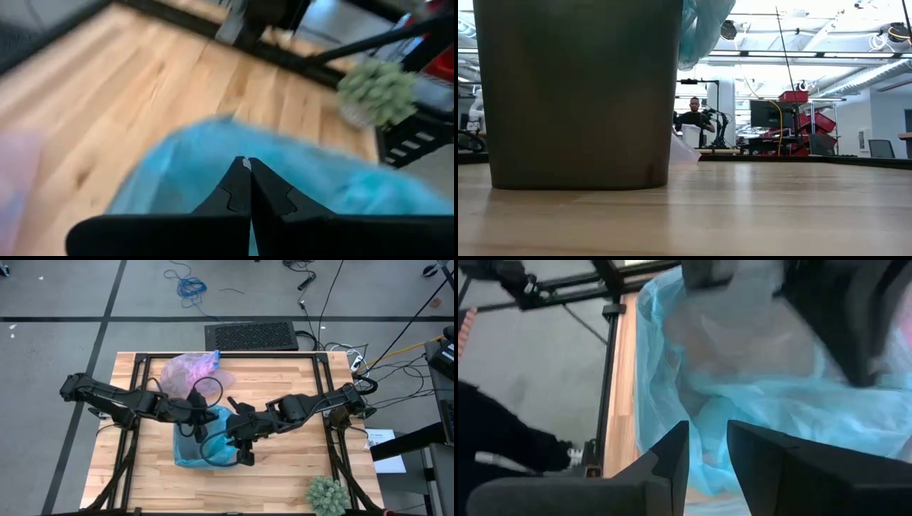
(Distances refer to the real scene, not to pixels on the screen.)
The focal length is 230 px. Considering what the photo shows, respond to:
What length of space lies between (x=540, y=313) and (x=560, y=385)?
67.5cm

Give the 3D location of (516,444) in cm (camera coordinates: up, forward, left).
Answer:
(-19.3, 80.1, 59.6)

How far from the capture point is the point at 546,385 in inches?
57.42

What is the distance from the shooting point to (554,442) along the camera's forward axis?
3.335 ft

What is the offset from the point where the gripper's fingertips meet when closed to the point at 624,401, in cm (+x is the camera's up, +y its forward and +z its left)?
(-0.4, 35.3, 13.5)

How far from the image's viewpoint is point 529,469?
92.3cm

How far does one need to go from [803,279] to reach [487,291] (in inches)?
103.17

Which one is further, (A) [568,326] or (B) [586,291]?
(A) [568,326]

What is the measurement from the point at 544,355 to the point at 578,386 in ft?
1.307

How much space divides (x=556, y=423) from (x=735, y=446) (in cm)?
148.6

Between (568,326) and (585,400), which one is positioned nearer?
(585,400)

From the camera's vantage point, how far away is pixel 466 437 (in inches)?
24.99

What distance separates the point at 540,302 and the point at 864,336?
690 mm

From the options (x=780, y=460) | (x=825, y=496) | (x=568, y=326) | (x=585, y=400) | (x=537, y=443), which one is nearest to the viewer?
(x=825, y=496)

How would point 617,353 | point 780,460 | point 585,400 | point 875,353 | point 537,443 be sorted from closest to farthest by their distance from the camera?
point 780,460, point 875,353, point 617,353, point 537,443, point 585,400

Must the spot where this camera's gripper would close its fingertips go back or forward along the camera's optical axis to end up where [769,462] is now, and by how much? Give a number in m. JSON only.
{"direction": "back", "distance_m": 0.043}

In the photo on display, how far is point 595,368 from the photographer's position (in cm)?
143.0

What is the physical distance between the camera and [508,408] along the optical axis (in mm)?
1448

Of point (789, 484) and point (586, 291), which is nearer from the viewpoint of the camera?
point (789, 484)

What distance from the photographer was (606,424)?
0.450 m

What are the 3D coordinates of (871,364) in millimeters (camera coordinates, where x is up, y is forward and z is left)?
(15, 136, -111)

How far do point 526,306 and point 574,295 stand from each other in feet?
0.422

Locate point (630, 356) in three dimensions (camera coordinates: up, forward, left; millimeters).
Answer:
(71, 497, 122)

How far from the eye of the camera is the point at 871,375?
0.138 metres

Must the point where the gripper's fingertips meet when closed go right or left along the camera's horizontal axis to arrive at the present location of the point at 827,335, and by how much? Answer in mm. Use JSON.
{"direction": "right", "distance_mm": 78}

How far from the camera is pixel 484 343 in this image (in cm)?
170.3

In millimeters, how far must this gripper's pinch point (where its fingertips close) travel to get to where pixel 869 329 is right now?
108
